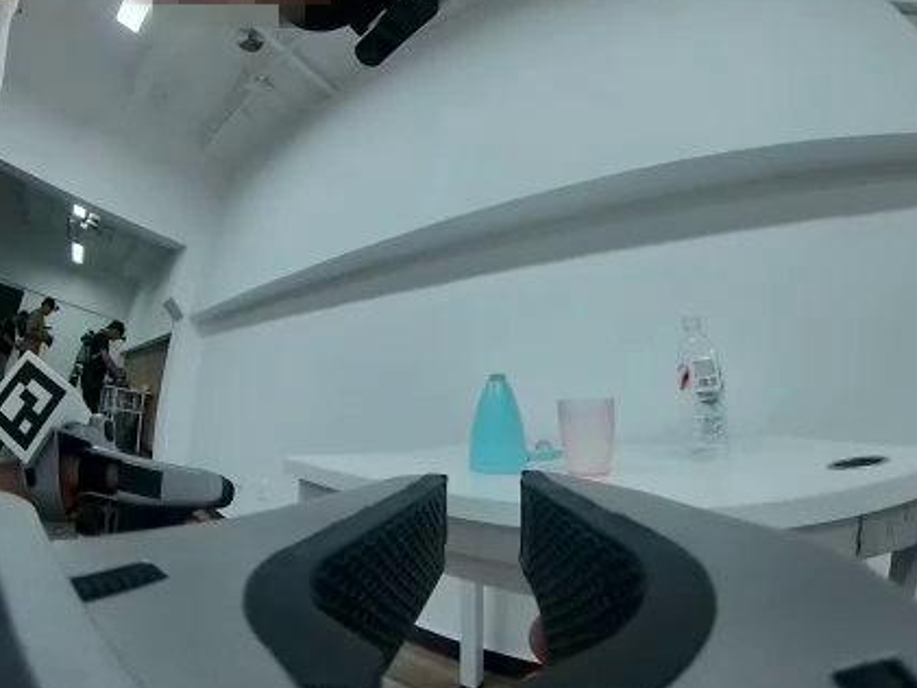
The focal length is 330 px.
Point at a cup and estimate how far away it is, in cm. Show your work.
Location: (587, 436)
Endpoints: (560, 437), (615, 437)
Size in the image = 615 - 560 = 55 px
Actual size ≈ 6.9 cm
Distance = focal length × actual size / size in the image = 330 × 6.9 / 55 = 41.4 cm
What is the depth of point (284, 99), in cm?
229.1
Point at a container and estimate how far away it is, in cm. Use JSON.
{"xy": [495, 425], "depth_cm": 43.8}
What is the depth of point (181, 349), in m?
2.373
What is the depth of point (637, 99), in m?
0.895
